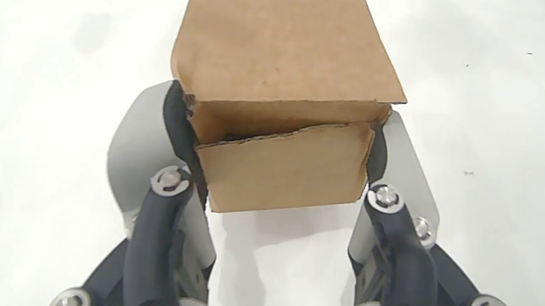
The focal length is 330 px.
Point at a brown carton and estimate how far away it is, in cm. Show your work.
Position in the image: (288, 78)
Edges: (186, 101), (401, 86)
Span in pixels = √((401 - 186)² + (101 - 86)²) = 216 px
Physical span ≈ 7.1 cm
Depth = focal length × physical span / span in pixels = 330 × 7.1 / 216 = 10.8 cm
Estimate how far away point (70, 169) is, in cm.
23.5
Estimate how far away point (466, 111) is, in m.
0.232
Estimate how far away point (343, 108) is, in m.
0.108
